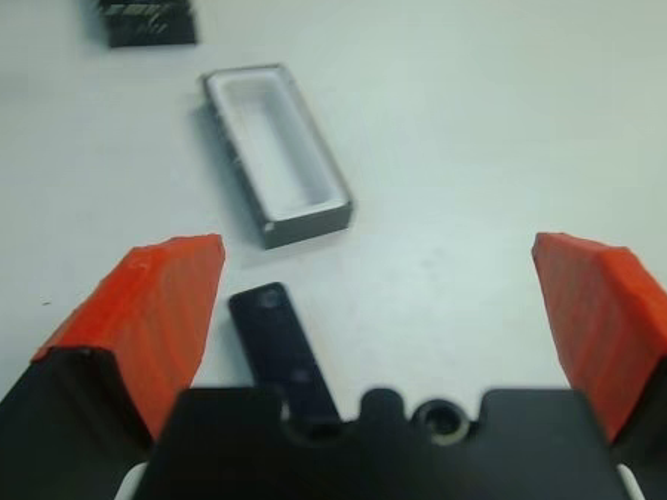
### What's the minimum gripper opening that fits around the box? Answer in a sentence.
A grasp on the box requires a jaw opening of about 48 mm.

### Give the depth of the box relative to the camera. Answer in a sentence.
The photo places the box at a depth of 244 mm.

